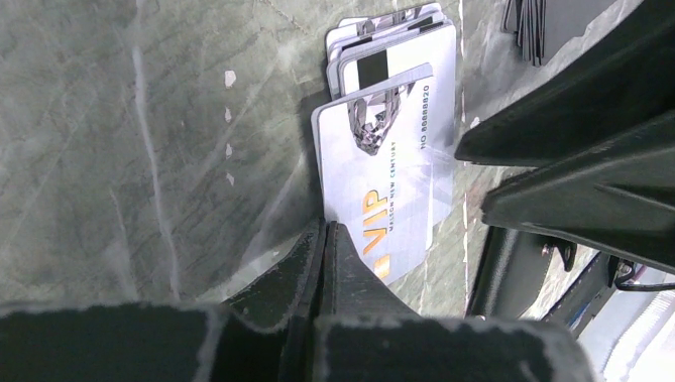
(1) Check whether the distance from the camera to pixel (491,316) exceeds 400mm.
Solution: no
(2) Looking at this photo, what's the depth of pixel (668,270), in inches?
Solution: approx. 5.8in
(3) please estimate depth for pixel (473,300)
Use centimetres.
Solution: approx. 27.2cm
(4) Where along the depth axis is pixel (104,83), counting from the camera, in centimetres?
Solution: approx. 9.9cm
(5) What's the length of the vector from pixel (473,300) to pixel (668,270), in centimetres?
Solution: approx. 13.5cm
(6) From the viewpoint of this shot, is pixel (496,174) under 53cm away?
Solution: yes
